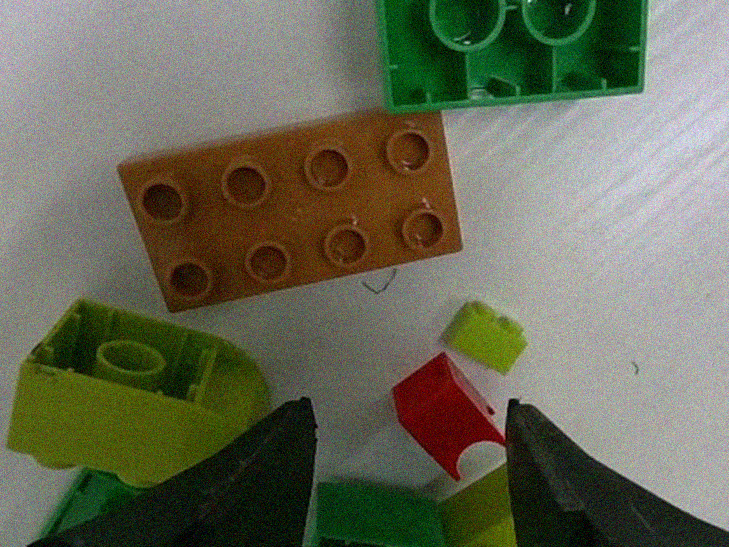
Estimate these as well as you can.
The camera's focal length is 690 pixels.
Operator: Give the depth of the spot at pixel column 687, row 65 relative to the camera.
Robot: 0.143 m.
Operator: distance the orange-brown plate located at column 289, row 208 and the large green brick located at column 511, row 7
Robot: 0.056 m.
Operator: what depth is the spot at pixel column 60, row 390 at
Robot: 0.129 m.
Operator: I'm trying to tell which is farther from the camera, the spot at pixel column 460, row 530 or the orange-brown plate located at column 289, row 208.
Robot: The spot at pixel column 460, row 530.
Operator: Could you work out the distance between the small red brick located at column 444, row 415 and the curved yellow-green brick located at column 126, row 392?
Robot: 0.067 m.
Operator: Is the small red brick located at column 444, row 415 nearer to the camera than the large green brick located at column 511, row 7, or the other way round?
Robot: The large green brick.
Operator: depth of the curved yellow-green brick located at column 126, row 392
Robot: 0.129 m.
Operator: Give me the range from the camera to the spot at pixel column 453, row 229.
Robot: 0.143 m.
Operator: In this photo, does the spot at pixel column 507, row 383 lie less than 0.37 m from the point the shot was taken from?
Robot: Yes.
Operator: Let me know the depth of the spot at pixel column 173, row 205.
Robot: 0.140 m.
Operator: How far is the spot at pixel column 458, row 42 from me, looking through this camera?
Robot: 0.122 m.
